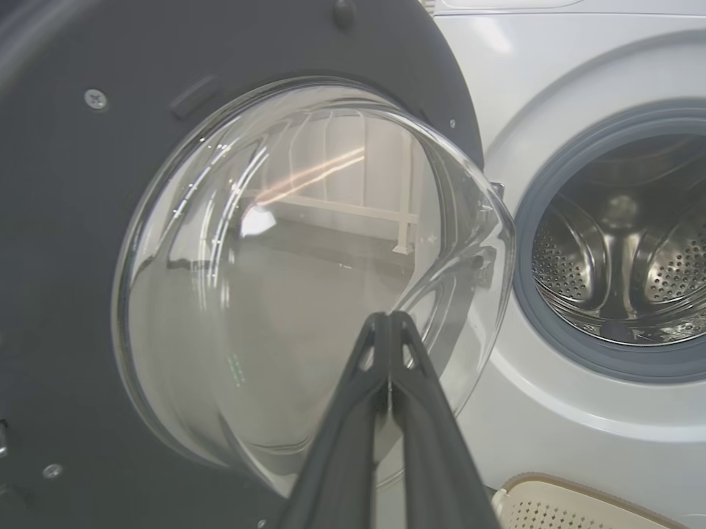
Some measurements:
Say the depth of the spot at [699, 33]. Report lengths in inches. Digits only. 11.6
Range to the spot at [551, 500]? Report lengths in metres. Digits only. 0.458
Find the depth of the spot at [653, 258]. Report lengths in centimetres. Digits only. 62.1
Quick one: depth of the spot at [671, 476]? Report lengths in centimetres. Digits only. 40.2
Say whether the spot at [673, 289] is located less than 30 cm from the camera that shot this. No.
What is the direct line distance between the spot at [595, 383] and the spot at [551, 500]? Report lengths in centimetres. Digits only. 18.2
